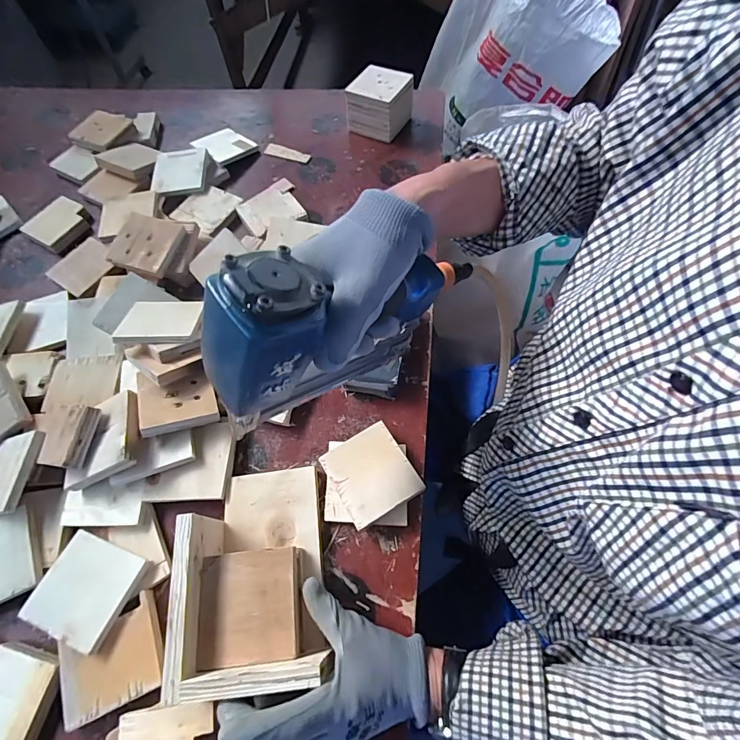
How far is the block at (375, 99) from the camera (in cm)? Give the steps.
Opposite edges: (380, 66), (380, 141)
Real span: about 13.9 cm
Span in pixels = 141 - 66 = 75 px
Focal length: about 410 px
Depth = focal length * real span / span in pixels = 410 * 13.9 / 75 = 76.0 cm
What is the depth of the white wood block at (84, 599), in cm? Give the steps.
Opposite edges: (115, 545), (53, 639)
Real span: about 11.6 cm
Span in pixels = sqrt((115 - 53)^2 + (639 - 545)^2) = 113 px
Depth = focal length * real span / span in pixels = 410 * 11.6 / 113 = 42.1 cm
